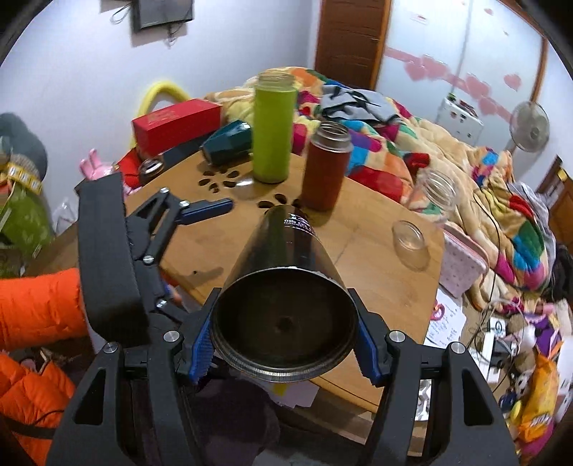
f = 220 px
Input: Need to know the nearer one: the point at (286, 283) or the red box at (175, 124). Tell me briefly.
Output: the point at (286, 283)
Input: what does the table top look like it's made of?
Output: light brown wood
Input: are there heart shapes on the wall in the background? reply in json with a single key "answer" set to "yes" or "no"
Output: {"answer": "yes"}
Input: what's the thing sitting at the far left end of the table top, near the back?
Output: a red box
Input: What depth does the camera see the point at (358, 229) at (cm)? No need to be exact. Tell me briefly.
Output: 32 cm, roughly.
